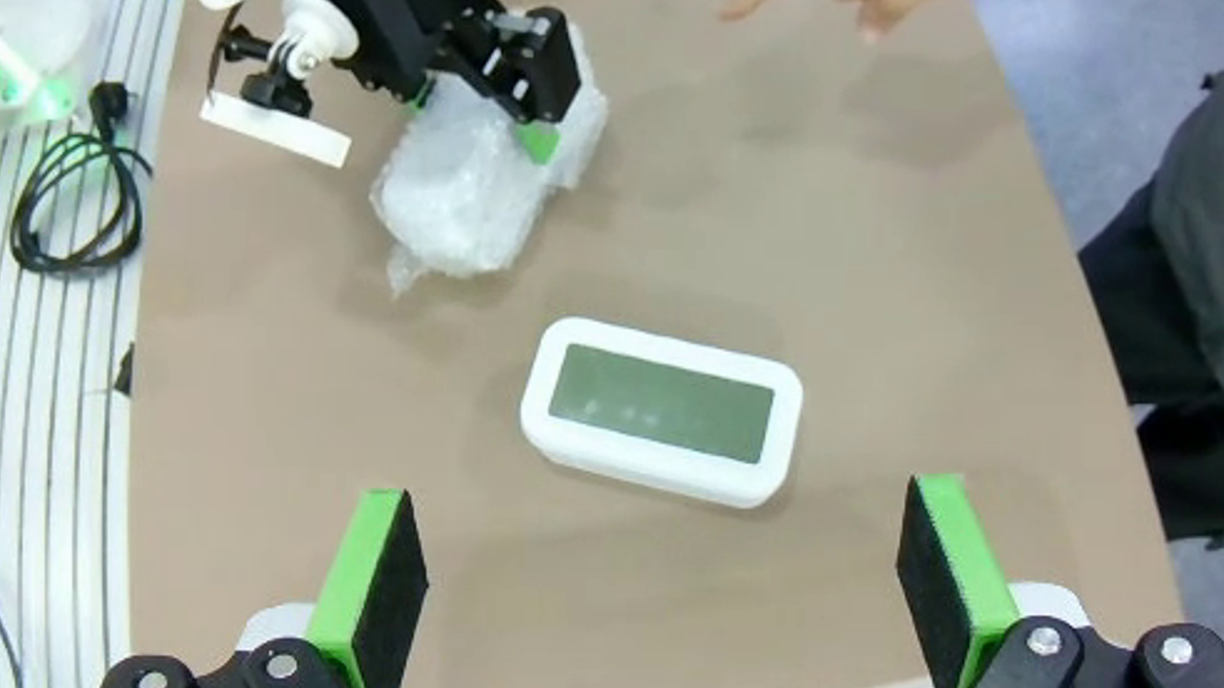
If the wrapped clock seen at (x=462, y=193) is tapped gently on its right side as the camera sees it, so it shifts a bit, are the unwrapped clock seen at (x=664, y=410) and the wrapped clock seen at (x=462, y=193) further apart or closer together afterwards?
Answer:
further apart
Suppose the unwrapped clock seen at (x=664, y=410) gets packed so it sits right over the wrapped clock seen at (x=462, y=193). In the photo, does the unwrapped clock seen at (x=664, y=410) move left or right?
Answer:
left
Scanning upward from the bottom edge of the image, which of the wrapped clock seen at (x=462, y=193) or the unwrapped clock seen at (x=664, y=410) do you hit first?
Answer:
the unwrapped clock
